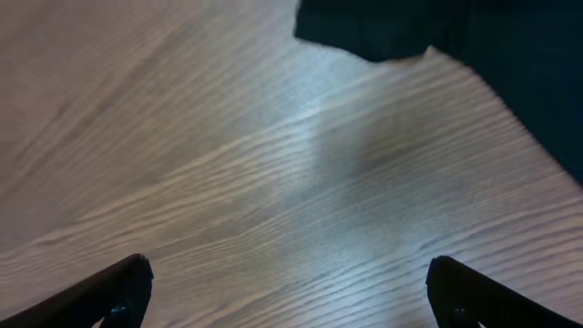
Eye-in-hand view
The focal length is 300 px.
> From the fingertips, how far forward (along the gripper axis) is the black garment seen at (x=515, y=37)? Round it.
7 in
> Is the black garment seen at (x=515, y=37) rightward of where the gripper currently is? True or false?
True
